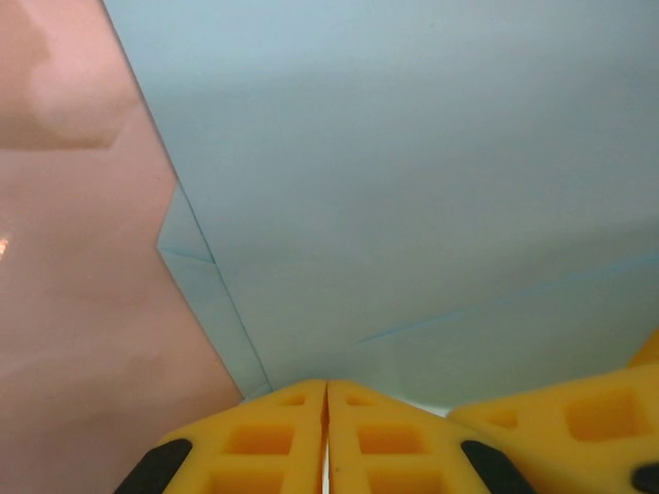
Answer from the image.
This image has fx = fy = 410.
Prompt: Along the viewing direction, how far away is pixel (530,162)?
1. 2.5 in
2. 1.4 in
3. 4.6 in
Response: 3

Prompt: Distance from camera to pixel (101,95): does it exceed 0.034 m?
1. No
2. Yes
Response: 2

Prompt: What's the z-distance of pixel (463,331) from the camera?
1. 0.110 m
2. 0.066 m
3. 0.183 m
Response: 1

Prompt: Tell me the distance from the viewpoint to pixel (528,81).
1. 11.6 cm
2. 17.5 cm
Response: 1

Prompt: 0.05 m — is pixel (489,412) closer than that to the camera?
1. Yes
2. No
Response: 2

